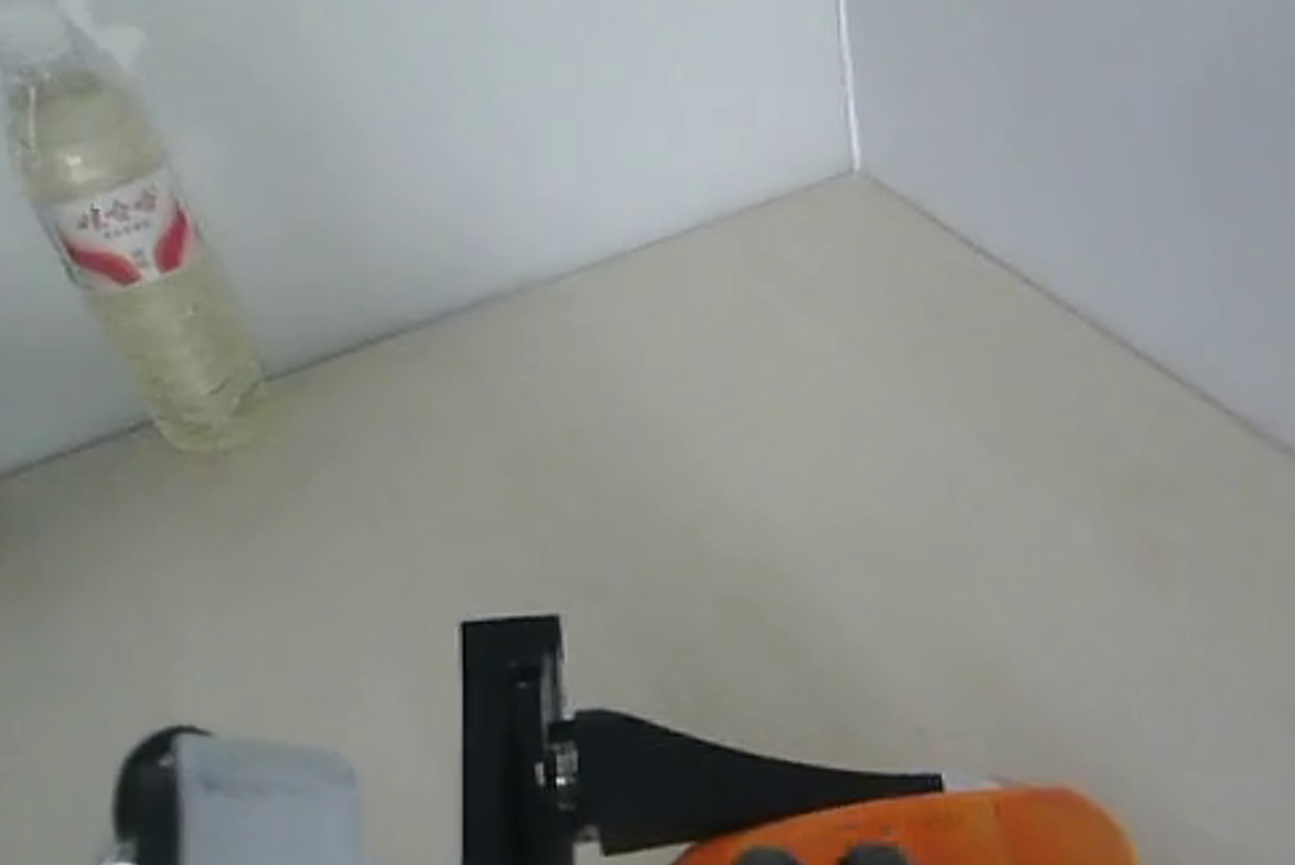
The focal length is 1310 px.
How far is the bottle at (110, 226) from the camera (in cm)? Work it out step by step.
True span ≈ 5.9 cm
Opposite edges: (61, 251), (178, 192)
Span in the image = √((178 − 61)² + (251 − 192)²) = 131 px
Distance from the camera = focal length × true span ÷ span in the image = 1310 × 5.9 ÷ 131 = 59.0 cm
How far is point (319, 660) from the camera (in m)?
0.596
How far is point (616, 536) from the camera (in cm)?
64.2
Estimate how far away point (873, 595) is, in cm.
58.7
